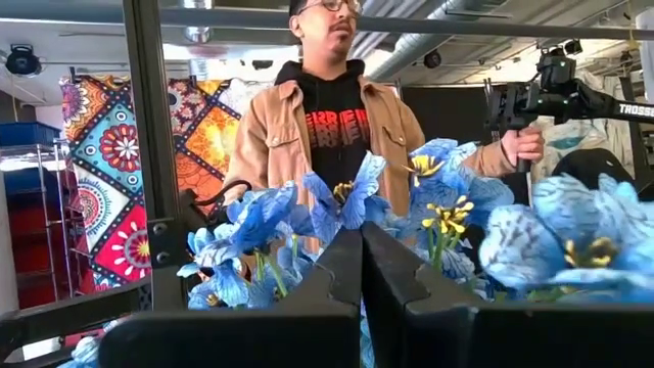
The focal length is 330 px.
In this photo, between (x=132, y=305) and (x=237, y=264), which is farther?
(x=132, y=305)

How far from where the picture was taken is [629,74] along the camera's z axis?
3322 millimetres

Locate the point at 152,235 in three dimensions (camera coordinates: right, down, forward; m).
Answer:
(-0.124, 0.038, 0.235)

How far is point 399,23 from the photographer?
2.737 meters

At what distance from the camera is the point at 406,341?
2.50 inches

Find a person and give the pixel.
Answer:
(332, 133)

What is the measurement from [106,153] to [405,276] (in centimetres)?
174.6

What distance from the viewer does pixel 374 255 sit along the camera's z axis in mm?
82

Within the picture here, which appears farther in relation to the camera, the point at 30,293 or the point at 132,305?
the point at 30,293

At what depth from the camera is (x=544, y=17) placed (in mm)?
3525

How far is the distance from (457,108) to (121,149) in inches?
92.32

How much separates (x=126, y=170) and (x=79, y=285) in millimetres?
1689

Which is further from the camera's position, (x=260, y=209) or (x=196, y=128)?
(x=196, y=128)

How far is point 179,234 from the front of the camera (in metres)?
0.242

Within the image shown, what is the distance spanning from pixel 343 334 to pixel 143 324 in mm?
21

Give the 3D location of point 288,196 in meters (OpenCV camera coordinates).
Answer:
(-0.016, 0.006, 0.138)

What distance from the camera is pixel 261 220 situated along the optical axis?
0.137 meters

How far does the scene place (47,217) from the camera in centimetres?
254.5
